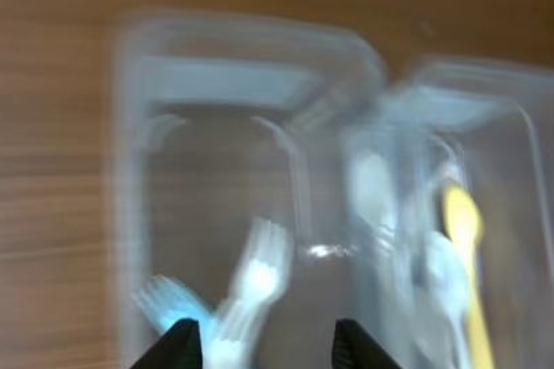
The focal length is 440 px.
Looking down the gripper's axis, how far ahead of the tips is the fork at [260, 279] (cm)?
About 16.5 cm.
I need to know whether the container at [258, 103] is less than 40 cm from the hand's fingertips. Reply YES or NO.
YES.
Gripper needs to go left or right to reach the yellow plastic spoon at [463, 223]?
Right.
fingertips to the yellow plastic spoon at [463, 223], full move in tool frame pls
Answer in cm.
15.2 cm right, then 10.6 cm down, then 22.7 cm forward.
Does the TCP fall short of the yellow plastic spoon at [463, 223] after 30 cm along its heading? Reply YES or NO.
NO.
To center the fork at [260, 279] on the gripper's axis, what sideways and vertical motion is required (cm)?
0.7 cm left, then 11.3 cm down.
